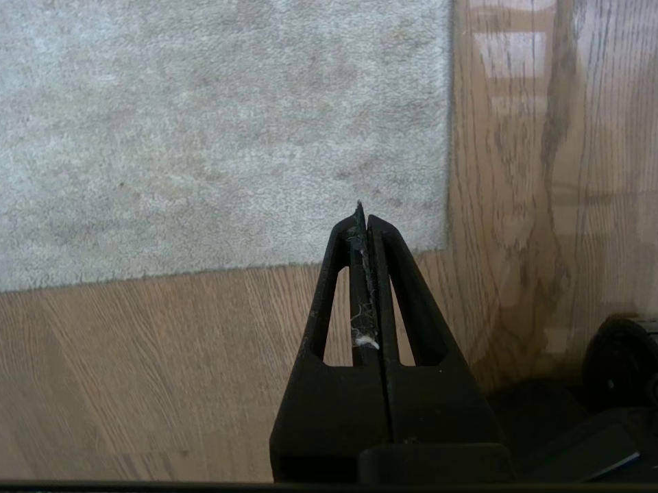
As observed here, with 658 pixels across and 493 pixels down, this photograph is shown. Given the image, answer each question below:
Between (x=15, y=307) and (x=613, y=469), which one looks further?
(x=15, y=307)

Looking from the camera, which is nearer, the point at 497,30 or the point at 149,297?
the point at 497,30

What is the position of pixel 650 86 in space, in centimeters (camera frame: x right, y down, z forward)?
(30.6, -15.3, 42.2)

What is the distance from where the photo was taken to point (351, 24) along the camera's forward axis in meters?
0.396

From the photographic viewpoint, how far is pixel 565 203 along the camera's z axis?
46.9 cm

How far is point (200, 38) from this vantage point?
0.403m

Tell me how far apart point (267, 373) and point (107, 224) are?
26.4cm

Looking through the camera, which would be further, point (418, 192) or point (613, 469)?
point (418, 192)

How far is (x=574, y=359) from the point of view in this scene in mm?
549

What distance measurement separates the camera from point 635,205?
46.9 cm

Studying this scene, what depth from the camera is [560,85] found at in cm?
42.3

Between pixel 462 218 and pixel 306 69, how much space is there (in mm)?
223

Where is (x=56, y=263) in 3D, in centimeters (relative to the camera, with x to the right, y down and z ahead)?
(-31.5, 2.1, 50.3)

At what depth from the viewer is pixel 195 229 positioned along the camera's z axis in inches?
18.72

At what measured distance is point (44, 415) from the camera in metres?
0.622

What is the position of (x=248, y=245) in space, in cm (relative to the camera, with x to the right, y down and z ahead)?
(-8.8, 0.0, 48.0)

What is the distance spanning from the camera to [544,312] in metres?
0.523

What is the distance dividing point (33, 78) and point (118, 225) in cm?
16.0

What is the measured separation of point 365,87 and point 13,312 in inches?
20.01

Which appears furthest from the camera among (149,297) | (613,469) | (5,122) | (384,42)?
(149,297)

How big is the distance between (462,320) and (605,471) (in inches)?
8.95

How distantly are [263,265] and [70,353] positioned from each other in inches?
11.88

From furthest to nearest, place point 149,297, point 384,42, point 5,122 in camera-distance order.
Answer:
point 149,297
point 5,122
point 384,42
